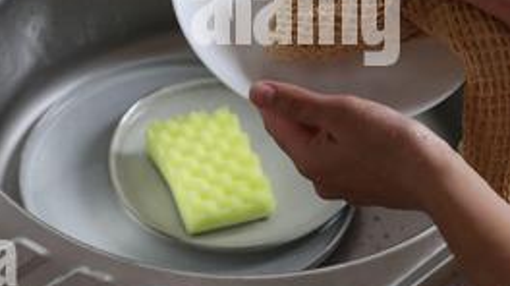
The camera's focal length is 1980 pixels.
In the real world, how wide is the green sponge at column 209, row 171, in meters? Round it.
The green sponge at column 209, row 171: about 0.07 m.

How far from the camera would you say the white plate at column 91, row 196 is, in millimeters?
Maybe 1544 mm.

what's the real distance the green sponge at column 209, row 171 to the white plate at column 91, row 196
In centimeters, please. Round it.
Best guess: 9 cm.

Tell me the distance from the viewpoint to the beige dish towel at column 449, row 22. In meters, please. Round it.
I'd say 1.37 m.

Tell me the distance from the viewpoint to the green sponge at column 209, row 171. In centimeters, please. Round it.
It's 154 cm away.

